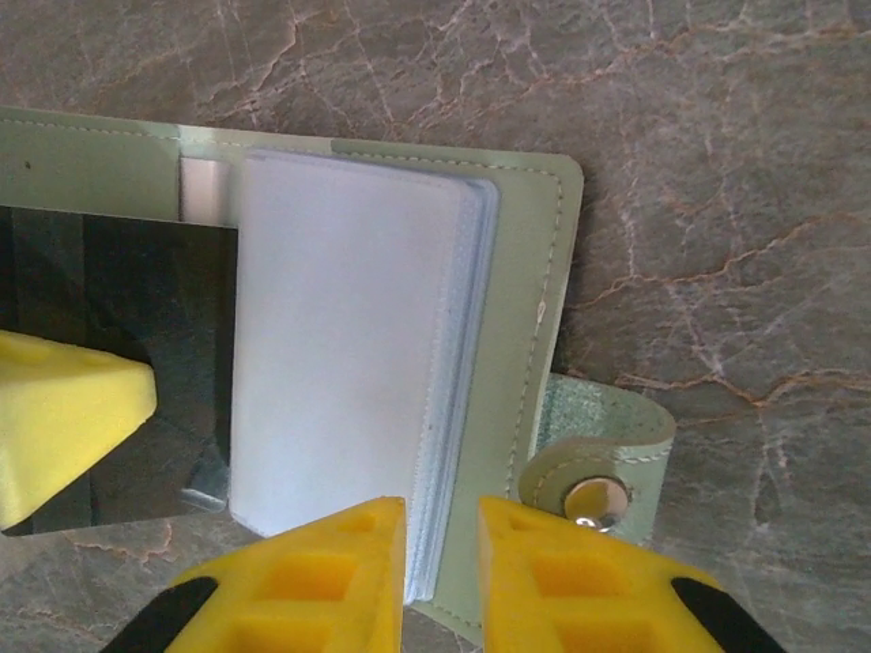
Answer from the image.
Q1. Is the sage-green card holder seen at [542, 434] beyond where the jaws end up after a 3.8 centimetres advance along their pointing direction? (Y/N)
A1. N.

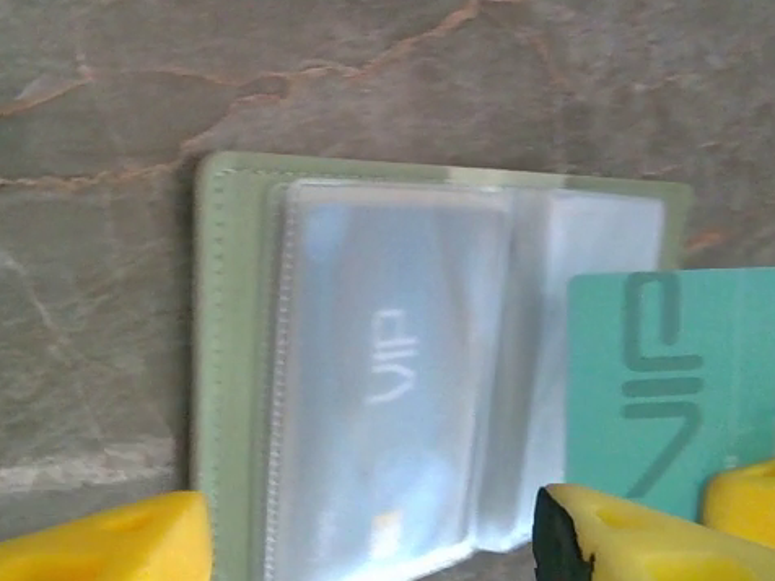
Q2. Is the sage-green folding card holder seen at [380, 301] beyond where the jaws end up after a 7 centimetres advance along their pointing direction? (Y/N)
A2. N.

